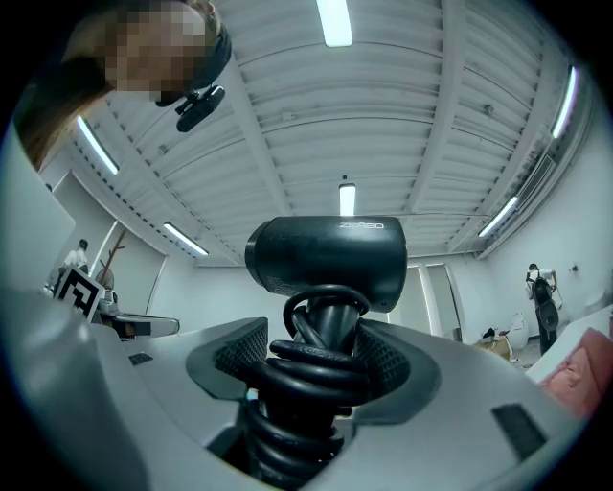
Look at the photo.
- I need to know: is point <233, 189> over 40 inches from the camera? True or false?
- True.
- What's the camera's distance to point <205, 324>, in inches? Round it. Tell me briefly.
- From the lens, point <205, 324> is about 147 inches away.
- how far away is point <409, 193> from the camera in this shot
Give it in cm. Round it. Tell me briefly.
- Relative to the camera, point <409, 193> sits at a depth of 216 centimeters.
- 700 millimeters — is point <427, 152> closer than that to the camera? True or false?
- False.
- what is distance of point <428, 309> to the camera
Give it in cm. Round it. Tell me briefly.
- The camera sees point <428, 309> at a depth of 305 centimeters.
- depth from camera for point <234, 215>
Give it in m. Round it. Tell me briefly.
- In this image, the depth of point <234, 215> is roughly 2.82 meters.
